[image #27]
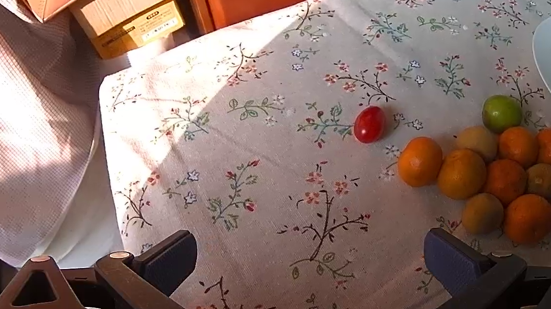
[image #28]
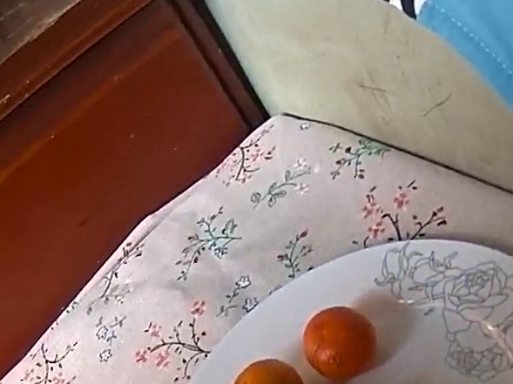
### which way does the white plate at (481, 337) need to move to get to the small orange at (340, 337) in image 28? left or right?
left

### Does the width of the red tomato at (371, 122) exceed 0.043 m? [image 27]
no

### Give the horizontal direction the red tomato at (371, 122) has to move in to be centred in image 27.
left

